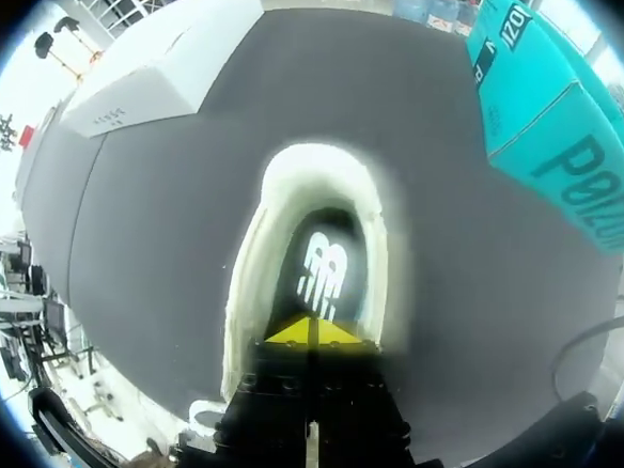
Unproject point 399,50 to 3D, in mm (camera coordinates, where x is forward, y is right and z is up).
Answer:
(218, 119, 255)

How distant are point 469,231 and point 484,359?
139 millimetres

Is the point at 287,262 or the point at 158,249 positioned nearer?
the point at 287,262

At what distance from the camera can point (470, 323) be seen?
16.5 cm

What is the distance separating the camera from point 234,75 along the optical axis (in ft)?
0.774

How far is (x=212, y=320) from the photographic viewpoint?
0.631 feet

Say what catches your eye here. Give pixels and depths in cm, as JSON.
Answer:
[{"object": "insole", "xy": [324, 267], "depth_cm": 14.3}]

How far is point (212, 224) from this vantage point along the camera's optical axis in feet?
0.673

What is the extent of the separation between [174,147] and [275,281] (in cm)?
21.6

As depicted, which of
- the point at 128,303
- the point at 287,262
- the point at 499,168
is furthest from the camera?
the point at 128,303

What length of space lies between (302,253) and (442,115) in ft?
0.709

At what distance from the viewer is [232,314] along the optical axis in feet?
0.344

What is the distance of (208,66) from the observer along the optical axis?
0.214m

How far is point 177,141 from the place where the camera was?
0.228 meters

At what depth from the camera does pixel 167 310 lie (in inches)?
7.84

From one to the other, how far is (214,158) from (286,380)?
0.727ft

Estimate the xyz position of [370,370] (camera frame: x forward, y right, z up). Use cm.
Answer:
(7.1, 2.1, -5.1)
